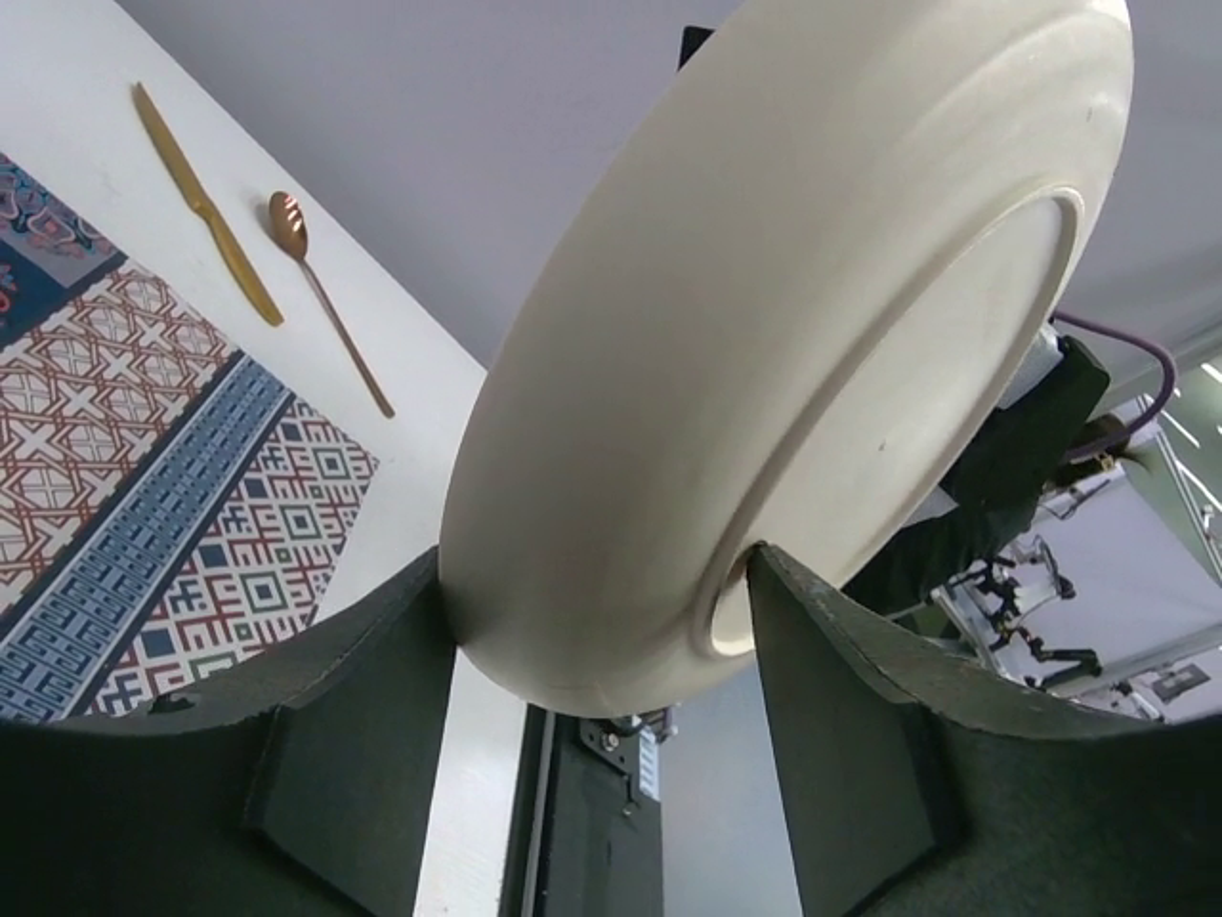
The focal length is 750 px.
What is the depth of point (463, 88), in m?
0.687
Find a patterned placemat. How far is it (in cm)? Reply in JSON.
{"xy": [180, 497], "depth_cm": 42.5}
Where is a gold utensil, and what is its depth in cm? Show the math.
Location: (201, 205)
Opposite edges: (134, 93), (276, 326)
Size in pixels = sqrt((276 - 134)^2 + (326 - 93)^2) = 273 px
Actual size: about 20.8 cm
Distance = focal length * actual size / size in pixels = 750 * 20.8 / 273 = 57.1 cm
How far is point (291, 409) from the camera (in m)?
0.533
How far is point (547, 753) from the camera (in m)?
0.576
